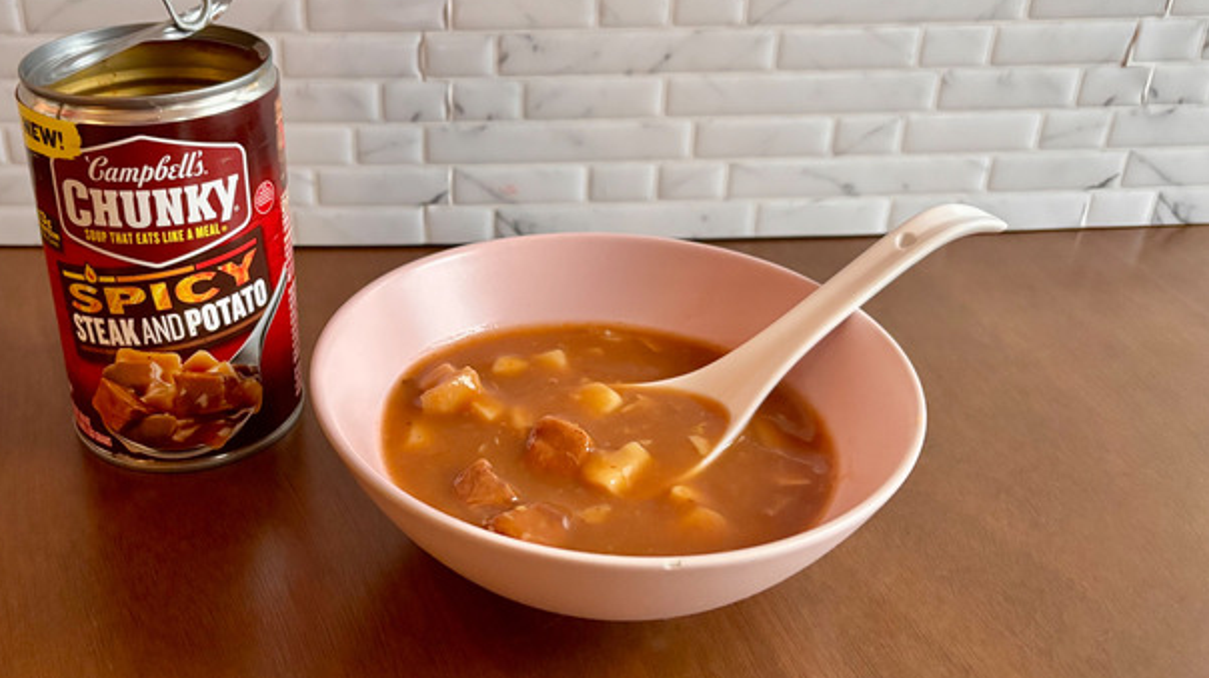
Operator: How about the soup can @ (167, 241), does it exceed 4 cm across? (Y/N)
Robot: Y
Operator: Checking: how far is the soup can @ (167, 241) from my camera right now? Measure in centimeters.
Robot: 52.0
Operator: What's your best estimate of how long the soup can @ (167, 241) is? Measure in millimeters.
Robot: 131
